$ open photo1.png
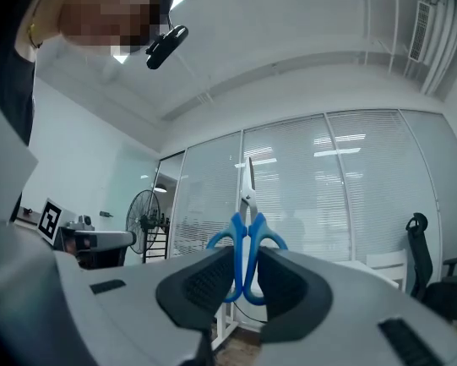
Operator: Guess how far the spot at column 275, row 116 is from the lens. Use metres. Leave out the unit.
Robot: 1.323
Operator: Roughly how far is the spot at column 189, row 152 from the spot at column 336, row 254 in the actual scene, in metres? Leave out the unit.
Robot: 2.151
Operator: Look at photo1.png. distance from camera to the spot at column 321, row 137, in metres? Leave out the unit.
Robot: 1.012
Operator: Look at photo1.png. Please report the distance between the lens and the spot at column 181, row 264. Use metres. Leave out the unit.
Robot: 0.071
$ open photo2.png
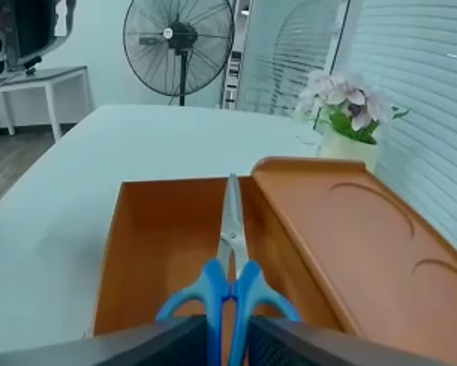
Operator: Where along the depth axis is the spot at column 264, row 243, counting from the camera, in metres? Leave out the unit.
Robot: 0.209
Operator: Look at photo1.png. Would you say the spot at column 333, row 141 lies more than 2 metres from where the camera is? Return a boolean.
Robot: false
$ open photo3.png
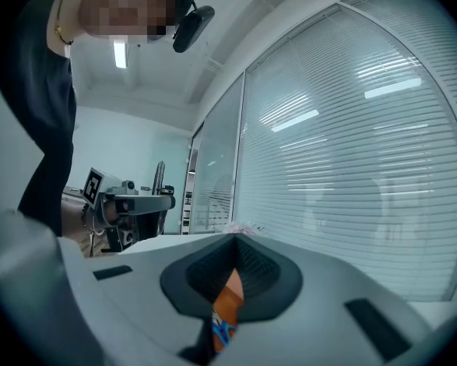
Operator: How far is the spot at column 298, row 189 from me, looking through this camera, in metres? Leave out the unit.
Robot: 0.429
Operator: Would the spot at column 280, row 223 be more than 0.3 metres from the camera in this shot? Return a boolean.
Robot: true
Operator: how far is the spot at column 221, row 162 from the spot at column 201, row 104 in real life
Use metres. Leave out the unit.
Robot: 1.785
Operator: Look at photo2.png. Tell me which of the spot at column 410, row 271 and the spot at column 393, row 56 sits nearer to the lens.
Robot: spot at column 410, row 271
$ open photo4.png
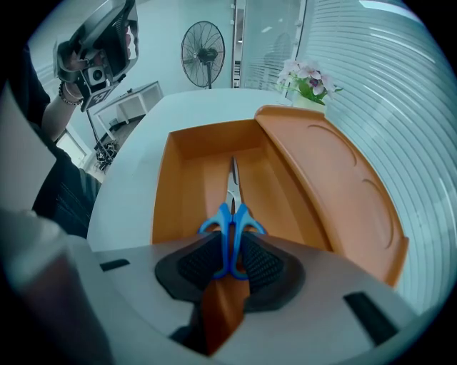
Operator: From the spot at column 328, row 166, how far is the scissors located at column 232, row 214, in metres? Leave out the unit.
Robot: 0.120
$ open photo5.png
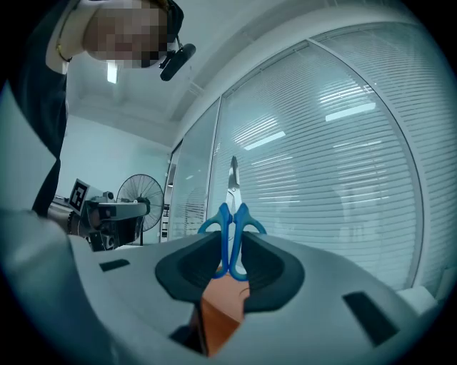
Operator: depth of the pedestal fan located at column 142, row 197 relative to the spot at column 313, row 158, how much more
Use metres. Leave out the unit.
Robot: 0.823
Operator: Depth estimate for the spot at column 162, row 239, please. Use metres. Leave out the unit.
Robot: 1.821
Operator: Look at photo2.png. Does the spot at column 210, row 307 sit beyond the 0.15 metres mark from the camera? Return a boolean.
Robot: false
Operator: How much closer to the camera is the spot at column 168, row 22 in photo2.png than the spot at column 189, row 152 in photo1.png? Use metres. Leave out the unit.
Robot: 0.699
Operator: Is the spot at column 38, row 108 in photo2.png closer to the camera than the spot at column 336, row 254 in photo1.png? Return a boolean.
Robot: false
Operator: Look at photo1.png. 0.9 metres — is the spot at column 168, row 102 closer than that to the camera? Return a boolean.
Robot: false
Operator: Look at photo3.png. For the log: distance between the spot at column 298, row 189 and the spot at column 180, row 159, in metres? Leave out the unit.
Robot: 2.312
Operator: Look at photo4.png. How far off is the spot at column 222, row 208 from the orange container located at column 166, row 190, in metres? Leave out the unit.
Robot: 0.065
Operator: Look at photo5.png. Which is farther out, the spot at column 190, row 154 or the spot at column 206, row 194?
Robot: spot at column 190, row 154
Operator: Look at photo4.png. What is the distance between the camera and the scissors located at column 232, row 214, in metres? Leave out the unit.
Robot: 0.118
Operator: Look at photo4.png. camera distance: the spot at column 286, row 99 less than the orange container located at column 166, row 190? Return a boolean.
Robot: false
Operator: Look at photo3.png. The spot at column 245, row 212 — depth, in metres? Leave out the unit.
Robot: 0.706
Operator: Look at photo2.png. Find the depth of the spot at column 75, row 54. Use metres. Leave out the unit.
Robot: 2.106
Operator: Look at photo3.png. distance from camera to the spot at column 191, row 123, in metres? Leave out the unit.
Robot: 2.395
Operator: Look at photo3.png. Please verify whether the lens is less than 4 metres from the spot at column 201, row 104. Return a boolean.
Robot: true
